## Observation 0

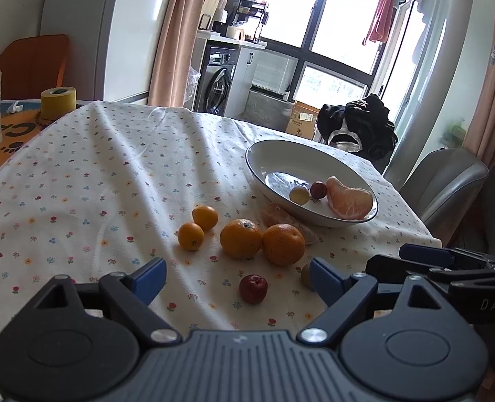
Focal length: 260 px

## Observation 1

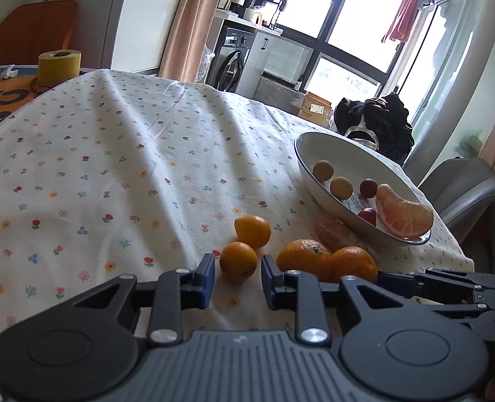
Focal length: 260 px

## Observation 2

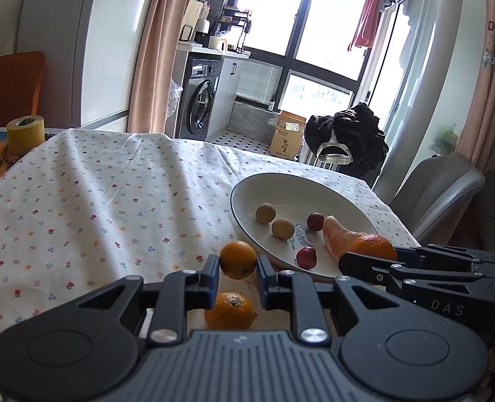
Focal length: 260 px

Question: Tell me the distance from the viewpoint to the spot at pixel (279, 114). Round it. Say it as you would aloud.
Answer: two hundred forty-one centimetres

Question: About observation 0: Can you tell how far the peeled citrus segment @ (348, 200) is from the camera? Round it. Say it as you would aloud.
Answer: thirty-two centimetres

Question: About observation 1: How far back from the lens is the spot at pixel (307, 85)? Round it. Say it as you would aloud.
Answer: two hundred fifty-six centimetres

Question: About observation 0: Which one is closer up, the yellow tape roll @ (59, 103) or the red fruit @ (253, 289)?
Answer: the red fruit

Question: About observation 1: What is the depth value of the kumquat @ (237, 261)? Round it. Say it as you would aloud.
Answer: sixteen centimetres

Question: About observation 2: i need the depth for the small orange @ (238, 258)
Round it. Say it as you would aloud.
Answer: fifteen centimetres

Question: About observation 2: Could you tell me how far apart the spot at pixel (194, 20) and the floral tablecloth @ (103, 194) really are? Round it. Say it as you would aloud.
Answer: one hundred sixty-two centimetres

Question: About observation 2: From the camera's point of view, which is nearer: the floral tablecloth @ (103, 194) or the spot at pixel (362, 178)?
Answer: the floral tablecloth @ (103, 194)

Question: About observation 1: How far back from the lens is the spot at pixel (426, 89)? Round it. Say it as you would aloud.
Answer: one hundred twenty-one centimetres

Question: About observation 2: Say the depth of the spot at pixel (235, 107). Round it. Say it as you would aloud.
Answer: two hundred seventy-three centimetres

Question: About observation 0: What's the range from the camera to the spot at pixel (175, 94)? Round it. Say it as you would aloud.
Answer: one hundred twenty-four centimetres

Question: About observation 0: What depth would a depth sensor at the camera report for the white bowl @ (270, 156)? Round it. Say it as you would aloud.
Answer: forty centimetres

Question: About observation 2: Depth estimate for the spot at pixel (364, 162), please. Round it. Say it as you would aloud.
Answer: one hundred fourteen centimetres

